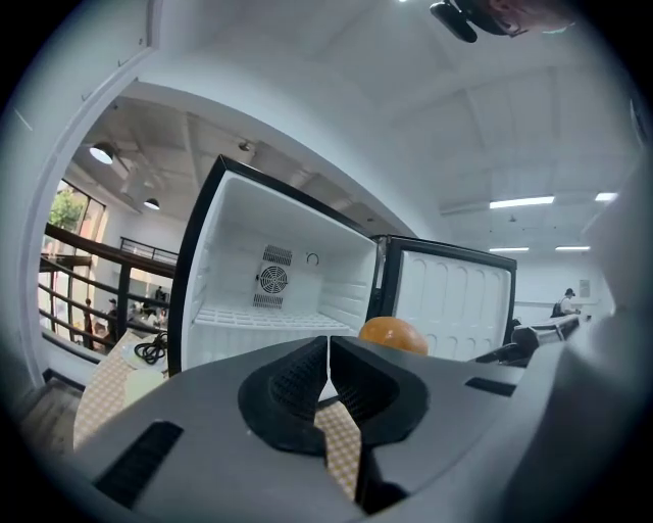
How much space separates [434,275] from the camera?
1.147 feet

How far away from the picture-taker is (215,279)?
0.351 metres

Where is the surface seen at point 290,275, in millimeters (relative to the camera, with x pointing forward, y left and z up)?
(482, 117, -46)

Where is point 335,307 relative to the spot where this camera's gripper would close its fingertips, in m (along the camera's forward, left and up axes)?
(0.361, -0.018, -0.095)

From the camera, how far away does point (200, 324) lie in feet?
0.669

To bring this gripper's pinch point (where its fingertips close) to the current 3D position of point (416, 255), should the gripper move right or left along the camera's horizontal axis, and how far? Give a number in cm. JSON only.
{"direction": "right", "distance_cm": 22.5}

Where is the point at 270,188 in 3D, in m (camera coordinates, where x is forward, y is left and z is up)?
(0.239, 0.095, 0.123)

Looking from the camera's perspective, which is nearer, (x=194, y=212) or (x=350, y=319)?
(x=194, y=212)

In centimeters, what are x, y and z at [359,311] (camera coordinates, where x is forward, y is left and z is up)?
(39.8, -8.8, -13.5)

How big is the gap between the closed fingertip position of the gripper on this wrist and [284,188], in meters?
0.245

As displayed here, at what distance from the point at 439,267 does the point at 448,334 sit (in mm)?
176

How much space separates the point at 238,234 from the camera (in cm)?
38.4

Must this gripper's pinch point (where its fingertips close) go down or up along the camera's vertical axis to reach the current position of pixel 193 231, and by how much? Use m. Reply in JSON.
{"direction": "up", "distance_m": 0.094}

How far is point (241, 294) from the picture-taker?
0.391 metres

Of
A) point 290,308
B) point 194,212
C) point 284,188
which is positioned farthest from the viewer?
point 290,308

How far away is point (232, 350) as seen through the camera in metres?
0.366

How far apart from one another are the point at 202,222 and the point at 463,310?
1.895ft

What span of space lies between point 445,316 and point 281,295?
46.6 centimetres

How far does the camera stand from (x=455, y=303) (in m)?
0.322

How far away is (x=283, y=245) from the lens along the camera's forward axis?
46.8 centimetres

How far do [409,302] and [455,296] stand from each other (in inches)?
5.15

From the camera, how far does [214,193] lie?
0.615 feet

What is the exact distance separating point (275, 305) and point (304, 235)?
23.3 centimetres

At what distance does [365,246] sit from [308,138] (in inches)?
56.26

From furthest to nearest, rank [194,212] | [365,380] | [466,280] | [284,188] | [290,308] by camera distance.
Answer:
[290,308]
[466,280]
[284,188]
[194,212]
[365,380]

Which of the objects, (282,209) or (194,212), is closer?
(194,212)
